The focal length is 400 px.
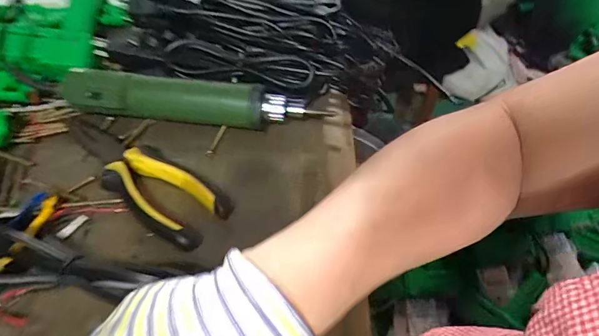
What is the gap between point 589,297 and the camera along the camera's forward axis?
191 mm

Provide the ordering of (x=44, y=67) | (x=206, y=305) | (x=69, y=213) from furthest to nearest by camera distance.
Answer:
1. (x=44, y=67)
2. (x=69, y=213)
3. (x=206, y=305)

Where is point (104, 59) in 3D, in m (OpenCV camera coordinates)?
(-0.208, -0.116, 0.422)

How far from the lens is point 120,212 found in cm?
30.7

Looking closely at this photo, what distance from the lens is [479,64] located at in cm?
175.6

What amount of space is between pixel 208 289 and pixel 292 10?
13.60 inches

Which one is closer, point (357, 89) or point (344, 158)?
point (344, 158)

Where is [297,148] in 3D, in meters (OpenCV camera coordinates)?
(-0.001, -0.018, 0.363)

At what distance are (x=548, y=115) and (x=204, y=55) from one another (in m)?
0.31

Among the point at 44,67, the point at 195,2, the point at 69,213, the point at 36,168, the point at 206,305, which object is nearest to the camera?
the point at 206,305

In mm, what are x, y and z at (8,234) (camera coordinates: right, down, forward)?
(-189, 43, 257)

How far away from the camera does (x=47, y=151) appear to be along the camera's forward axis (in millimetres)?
348

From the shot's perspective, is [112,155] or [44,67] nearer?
[112,155]

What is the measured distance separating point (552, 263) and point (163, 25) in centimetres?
78.6

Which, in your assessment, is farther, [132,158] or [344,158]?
[344,158]

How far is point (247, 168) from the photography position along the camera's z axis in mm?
350

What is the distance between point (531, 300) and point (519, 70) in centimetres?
130.2

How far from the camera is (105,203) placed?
1.021 ft

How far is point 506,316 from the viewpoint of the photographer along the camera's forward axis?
0.76 m

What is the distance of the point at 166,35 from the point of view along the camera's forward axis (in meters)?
0.45

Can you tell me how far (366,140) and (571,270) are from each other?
0.54 metres

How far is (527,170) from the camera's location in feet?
0.83

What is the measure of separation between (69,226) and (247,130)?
16.5cm
